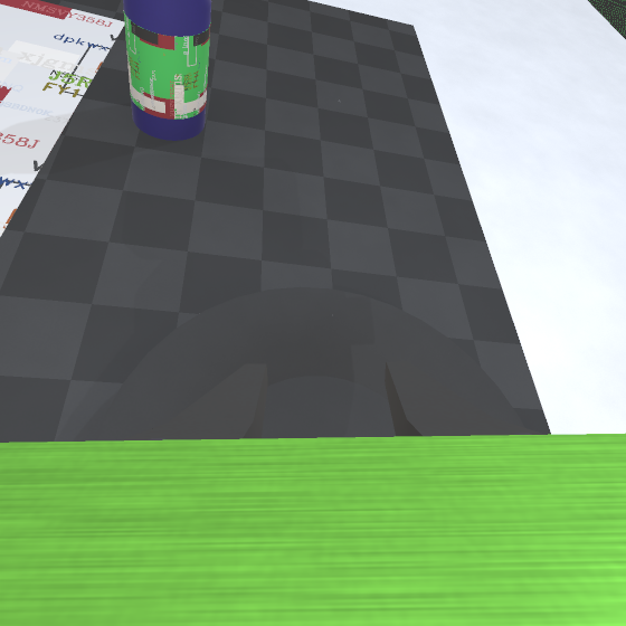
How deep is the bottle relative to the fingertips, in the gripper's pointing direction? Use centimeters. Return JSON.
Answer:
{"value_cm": 20.4}
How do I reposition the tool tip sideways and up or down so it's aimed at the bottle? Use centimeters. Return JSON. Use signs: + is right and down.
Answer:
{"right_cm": -8.0, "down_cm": -6.8}
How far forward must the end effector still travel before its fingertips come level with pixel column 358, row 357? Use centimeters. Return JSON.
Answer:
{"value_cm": 11.1}
